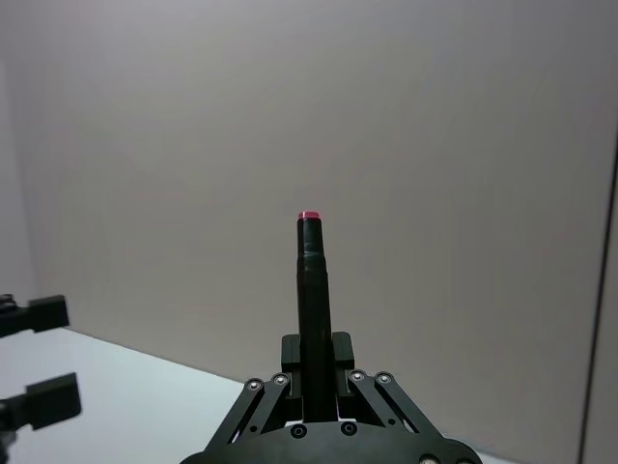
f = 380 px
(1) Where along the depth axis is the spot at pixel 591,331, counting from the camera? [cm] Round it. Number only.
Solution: 38
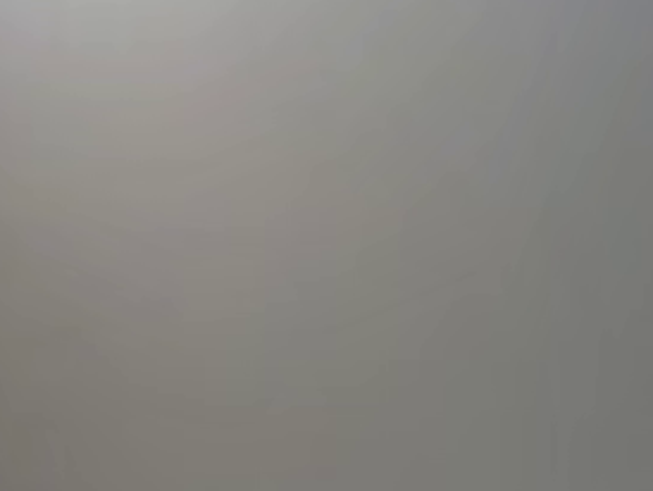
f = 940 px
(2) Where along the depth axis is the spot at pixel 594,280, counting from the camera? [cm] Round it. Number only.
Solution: 54
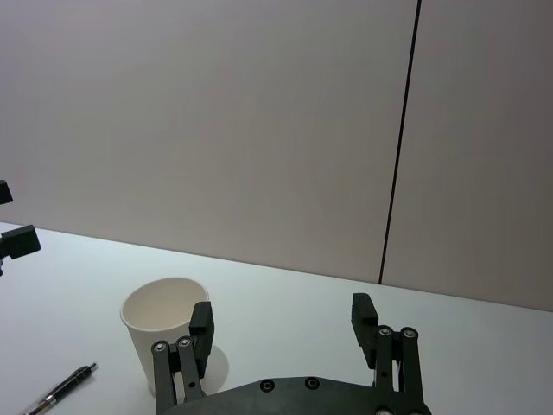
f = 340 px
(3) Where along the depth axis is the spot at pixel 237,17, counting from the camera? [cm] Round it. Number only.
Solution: 47
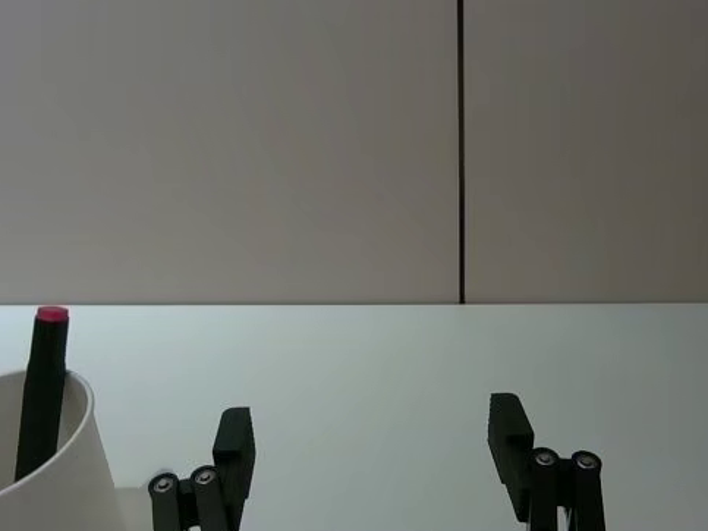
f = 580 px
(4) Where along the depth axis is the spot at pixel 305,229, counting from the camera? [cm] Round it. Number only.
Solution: 51
